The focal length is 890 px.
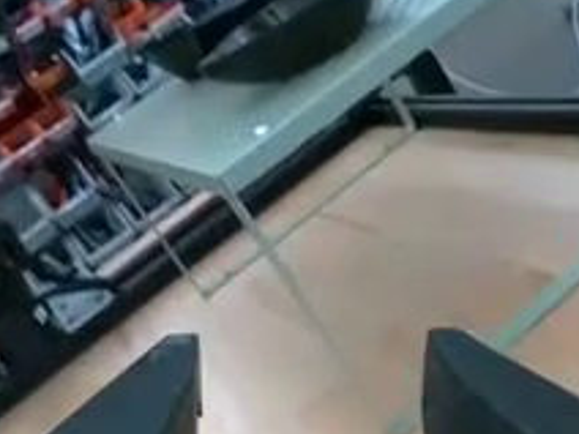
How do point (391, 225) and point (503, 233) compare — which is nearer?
point (503, 233)

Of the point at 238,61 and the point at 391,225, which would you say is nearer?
the point at 238,61

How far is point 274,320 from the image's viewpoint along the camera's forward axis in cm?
59.3

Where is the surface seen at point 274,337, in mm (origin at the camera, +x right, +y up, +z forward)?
(-11, -77, 569)

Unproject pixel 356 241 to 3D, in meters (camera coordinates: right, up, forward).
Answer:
(0.045, -0.017, 0.628)

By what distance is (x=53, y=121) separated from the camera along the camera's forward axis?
2.315 meters

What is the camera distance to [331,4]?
0.401m

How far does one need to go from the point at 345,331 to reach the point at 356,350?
0.026 m

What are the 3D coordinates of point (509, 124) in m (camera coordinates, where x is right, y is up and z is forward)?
(0.152, 0.065, 0.635)

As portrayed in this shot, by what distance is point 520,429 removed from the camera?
0.259ft

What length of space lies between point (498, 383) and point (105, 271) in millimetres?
789

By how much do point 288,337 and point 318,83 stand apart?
0.684 feet

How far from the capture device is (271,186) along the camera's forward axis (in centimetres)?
79.3

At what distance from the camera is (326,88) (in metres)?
0.381

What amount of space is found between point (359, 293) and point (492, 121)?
0.595ft

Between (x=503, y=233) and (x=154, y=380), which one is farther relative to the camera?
(x=503, y=233)

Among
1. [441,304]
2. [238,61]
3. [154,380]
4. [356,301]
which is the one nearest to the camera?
[154,380]

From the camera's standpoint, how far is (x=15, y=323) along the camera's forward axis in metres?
0.730

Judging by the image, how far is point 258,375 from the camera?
0.537m

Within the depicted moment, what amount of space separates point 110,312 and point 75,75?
1.648 m

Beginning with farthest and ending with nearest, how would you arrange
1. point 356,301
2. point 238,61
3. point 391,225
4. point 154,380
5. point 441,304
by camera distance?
point 391,225, point 356,301, point 441,304, point 238,61, point 154,380

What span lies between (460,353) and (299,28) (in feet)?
1.060

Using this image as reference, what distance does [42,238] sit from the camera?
2.270 meters
